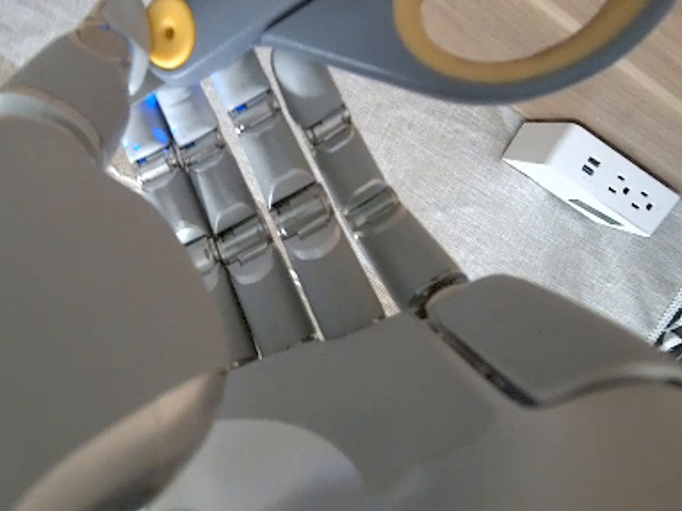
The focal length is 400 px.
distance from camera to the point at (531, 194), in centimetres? 51.4 centimetres
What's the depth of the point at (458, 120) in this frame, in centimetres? 47.4 centimetres
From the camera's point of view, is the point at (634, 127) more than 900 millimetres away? no
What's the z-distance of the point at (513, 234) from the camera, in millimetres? 517 millimetres
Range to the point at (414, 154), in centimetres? 46.9 centimetres
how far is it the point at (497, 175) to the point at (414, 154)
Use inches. 3.8 inches
